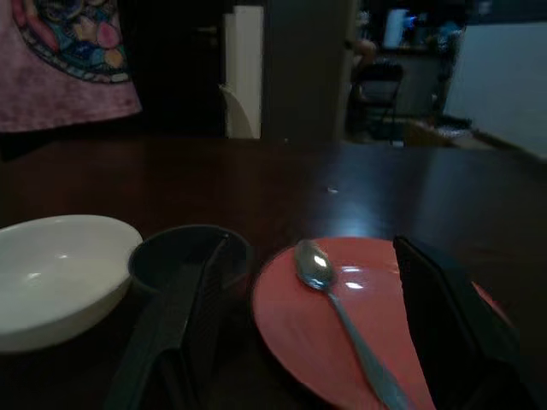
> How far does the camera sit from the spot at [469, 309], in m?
0.073 m.
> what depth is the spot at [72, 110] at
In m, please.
0.808 m.
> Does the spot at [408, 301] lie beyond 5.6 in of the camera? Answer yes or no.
No.
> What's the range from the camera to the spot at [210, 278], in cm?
8.5 cm.
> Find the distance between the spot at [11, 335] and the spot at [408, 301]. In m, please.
0.253 m.
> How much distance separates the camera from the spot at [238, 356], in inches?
10.3 in.
